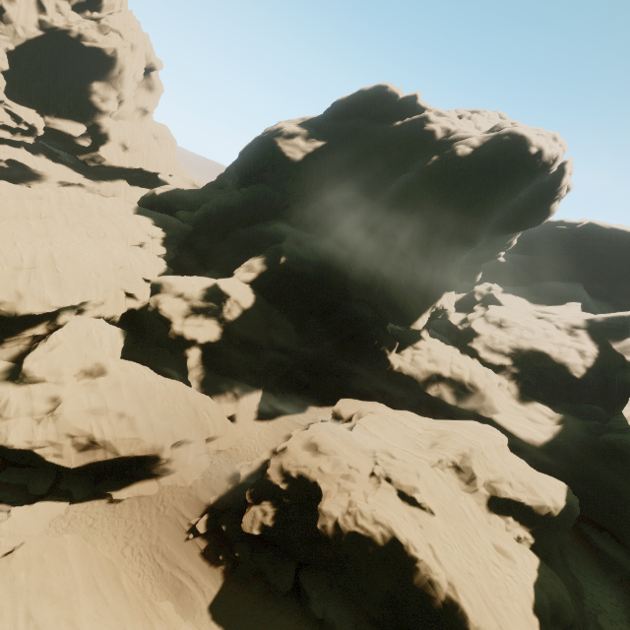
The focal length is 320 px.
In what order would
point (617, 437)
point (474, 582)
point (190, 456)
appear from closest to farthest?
point (474, 582), point (190, 456), point (617, 437)

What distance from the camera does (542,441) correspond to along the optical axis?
3183 centimetres

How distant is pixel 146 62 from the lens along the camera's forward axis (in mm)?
76688

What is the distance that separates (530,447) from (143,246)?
47082mm

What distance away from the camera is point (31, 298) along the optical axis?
81.4 feet

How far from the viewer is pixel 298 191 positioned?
43750 millimetres

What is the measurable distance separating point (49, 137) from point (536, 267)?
108 meters

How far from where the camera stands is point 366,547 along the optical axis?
1609 centimetres

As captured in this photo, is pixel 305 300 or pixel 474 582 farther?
pixel 305 300

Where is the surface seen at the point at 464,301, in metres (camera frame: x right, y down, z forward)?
(25.61, -2.28, 54.09)

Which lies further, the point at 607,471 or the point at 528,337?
the point at 528,337

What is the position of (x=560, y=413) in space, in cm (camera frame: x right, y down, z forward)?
(2705, 1089, 3469)

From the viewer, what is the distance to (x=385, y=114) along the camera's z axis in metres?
48.1

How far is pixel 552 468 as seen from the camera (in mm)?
30516

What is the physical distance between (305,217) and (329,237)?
18.2 ft

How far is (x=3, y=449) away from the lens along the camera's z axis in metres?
19.6

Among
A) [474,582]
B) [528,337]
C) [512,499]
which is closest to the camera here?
[474,582]

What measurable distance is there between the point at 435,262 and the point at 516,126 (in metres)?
19.8

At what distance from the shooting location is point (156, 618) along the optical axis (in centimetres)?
1367

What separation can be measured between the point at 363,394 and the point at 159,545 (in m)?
25.0

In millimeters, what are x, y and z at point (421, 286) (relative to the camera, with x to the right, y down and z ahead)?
(12906, -3390, 38062)

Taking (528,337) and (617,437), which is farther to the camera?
(528,337)

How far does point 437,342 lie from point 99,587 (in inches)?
1544
